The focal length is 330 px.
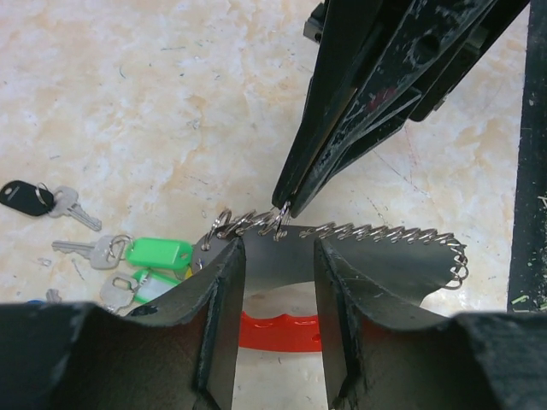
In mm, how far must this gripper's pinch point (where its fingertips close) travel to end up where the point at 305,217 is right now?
104

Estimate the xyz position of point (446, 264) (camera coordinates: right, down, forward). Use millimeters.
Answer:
(88, 31, 174)

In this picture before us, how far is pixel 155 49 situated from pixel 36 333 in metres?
0.357

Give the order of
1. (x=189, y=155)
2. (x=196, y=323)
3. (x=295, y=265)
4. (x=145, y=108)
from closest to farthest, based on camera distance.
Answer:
(x=196, y=323) < (x=295, y=265) < (x=189, y=155) < (x=145, y=108)

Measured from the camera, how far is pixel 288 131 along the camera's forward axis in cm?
28.6

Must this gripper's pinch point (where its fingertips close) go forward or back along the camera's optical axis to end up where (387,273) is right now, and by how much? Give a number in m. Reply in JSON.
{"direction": "forward", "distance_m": 0.021}

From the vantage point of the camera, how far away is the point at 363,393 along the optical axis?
6.7 centimetres

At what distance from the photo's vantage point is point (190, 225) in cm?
24.8

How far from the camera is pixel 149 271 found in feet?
0.755

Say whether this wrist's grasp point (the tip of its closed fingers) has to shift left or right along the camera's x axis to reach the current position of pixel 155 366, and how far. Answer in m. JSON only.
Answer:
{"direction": "left", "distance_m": 0.020}

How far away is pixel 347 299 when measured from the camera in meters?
0.083

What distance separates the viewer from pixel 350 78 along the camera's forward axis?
0.120 m

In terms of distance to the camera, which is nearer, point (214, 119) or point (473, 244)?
point (473, 244)

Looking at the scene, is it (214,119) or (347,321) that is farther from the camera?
(214,119)

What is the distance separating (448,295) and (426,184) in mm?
87

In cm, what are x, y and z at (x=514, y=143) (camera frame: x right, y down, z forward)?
(20.2, -5.3, 28.1)

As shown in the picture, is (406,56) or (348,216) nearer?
(406,56)

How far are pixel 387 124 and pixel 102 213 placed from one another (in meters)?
0.212

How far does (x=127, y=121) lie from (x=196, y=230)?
4.91 inches

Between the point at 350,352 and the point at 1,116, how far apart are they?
1.188ft

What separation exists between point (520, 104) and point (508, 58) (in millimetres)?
60

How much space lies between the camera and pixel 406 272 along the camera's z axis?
0.172 m

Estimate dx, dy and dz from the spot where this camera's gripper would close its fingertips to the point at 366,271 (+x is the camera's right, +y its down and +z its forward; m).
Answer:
(0.044, 0.014, 0.019)

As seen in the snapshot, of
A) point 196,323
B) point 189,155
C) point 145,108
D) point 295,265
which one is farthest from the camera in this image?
point 145,108

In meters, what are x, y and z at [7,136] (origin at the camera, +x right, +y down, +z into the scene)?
(-0.233, -0.060, 0.285)

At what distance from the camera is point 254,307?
0.222 m

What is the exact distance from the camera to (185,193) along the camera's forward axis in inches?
10.24
